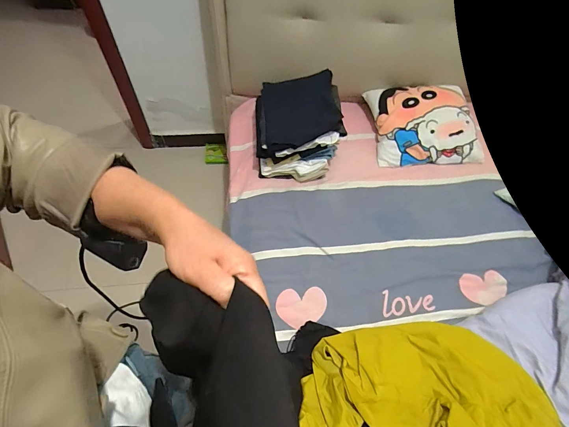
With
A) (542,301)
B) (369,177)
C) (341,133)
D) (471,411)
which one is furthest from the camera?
(369,177)

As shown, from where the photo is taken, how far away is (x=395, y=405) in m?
0.663

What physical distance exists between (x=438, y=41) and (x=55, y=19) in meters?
2.434

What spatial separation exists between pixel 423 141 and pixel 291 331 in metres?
0.849

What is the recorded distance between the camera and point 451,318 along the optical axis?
877mm

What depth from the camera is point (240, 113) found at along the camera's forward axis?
1323 millimetres

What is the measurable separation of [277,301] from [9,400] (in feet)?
2.374

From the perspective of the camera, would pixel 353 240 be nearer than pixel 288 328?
No

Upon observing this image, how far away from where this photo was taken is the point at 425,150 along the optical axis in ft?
3.874

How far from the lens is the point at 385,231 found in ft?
3.384

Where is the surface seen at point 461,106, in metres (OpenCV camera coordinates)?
(0.694, -0.417, 1.210)

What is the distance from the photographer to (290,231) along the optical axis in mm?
996

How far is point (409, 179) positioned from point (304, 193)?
1.408 feet

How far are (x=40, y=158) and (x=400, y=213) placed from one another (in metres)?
1.022

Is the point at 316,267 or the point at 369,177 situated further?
the point at 369,177

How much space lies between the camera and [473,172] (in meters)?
1.197

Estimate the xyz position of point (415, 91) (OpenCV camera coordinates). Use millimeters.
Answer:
(517, -482, 1222)

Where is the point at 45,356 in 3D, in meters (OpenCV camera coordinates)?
(-0.159, 0.095, 0.205)

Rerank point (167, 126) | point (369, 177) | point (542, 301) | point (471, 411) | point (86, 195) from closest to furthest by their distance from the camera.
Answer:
point (86, 195) < point (471, 411) < point (542, 301) < point (369, 177) < point (167, 126)

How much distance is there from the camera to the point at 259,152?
105.9 centimetres

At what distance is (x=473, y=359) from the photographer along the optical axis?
708 millimetres

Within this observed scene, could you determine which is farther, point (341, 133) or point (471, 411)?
point (341, 133)

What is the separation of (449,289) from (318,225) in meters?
0.435
